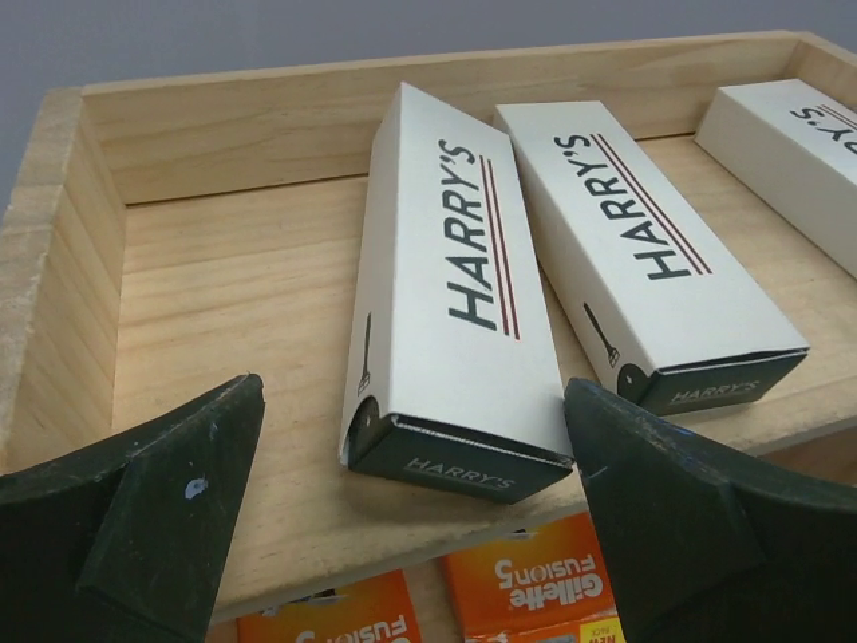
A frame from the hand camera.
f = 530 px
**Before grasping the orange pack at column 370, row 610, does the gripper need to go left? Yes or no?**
Yes.

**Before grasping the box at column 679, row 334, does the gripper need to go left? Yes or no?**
No.

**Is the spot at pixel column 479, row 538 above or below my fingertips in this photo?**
Below.

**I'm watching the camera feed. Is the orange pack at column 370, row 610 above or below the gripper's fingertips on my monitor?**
Below.

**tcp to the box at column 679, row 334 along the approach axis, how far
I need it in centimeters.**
2.3 centimeters.

